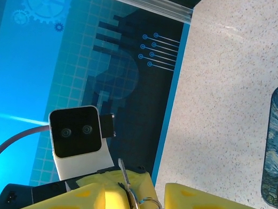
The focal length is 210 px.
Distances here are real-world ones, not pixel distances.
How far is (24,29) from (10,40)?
0.057 m

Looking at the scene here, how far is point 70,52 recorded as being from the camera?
70.7cm

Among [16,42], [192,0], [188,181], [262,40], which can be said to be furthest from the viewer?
[192,0]

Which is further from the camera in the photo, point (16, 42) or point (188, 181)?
point (16, 42)

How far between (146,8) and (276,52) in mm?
526

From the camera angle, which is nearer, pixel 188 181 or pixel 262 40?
pixel 262 40

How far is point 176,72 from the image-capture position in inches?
30.24

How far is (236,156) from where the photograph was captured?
37.1 cm

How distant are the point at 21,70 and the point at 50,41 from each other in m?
0.134

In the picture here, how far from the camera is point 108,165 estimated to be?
0.615 ft

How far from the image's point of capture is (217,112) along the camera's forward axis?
0.455 metres

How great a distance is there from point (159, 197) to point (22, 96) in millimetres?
544

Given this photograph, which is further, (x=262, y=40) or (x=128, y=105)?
(x=128, y=105)

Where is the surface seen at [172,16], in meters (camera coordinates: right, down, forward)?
(0.121, -0.317, 0.776)

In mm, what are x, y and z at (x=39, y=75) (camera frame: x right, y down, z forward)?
(-329, -95, 680)

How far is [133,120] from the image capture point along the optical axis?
0.753 m

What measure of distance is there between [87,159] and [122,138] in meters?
0.566

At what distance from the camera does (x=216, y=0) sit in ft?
1.937

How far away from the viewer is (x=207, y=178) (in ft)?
1.415

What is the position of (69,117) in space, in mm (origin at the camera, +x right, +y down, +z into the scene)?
(-60, 12, 179)

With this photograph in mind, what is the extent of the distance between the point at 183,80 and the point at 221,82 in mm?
205

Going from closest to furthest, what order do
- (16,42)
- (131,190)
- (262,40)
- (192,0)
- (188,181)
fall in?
1. (131,190)
2. (262,40)
3. (188,181)
4. (16,42)
5. (192,0)

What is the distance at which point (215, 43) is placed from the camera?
21.09 inches
